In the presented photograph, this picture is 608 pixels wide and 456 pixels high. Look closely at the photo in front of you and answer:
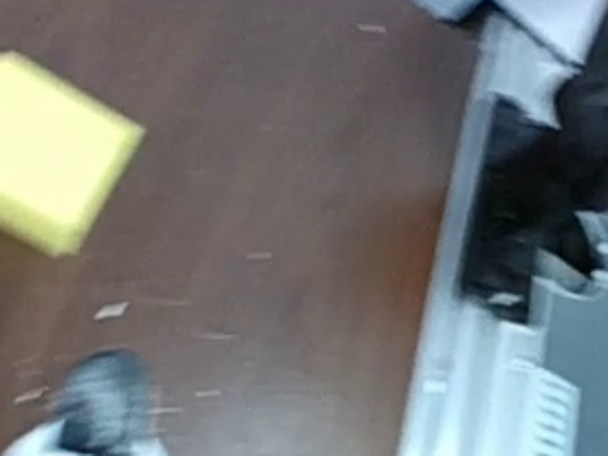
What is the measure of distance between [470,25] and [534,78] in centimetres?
7.7

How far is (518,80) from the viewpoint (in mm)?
627

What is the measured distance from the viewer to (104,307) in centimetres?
36.5

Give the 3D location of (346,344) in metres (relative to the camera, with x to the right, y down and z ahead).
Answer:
(0.025, 0.067, 0.424)

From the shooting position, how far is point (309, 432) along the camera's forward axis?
0.39 m

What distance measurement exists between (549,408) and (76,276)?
12.64 inches

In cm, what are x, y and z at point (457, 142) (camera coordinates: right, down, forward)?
(11.4, -6.6, 55.0)

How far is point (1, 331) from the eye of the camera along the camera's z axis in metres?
0.33

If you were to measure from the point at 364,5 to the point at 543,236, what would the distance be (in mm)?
226

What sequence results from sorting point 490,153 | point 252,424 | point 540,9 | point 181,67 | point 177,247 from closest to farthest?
point 252,424
point 177,247
point 181,67
point 490,153
point 540,9

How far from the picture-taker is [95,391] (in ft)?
0.76

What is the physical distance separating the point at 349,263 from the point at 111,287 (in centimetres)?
15.0

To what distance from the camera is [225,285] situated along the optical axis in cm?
40.5

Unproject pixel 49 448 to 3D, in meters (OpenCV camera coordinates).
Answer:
(-0.085, 0.068, 0.226)

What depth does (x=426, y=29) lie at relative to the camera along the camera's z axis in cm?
59.2

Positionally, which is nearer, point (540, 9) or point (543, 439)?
point (543, 439)

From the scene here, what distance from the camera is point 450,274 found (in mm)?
489

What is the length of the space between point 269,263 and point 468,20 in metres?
0.36

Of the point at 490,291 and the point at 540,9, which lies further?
the point at 540,9

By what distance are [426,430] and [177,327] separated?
0.527ft

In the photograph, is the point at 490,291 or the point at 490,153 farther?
the point at 490,153

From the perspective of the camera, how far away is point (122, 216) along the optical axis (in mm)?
390

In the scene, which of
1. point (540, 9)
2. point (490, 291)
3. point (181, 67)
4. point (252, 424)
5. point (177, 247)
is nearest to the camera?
point (252, 424)
